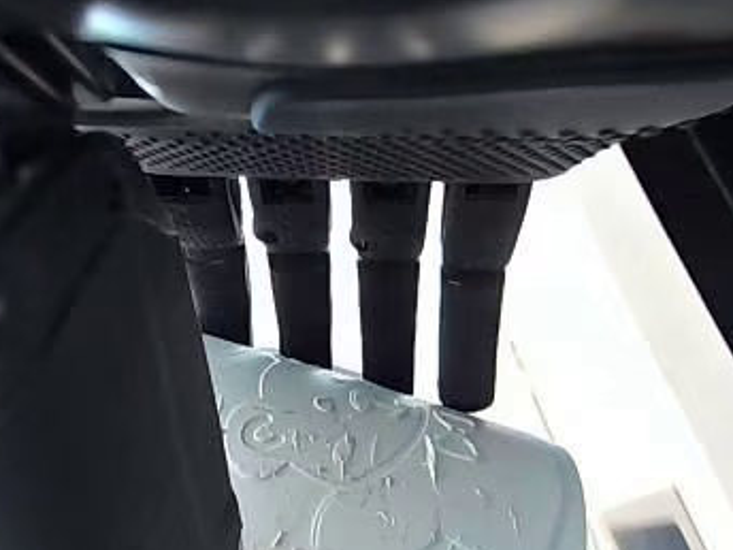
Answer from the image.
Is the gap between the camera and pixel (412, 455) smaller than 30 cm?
Yes

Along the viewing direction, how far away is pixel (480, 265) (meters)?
Looks like 0.139 m.

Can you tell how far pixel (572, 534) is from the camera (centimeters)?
Around 11.6 cm.

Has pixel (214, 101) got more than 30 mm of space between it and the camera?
Yes

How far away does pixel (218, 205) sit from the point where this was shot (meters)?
I'd say 0.127 m.

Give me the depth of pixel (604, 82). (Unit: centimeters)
Roughly 6.0 cm from the viewpoint.

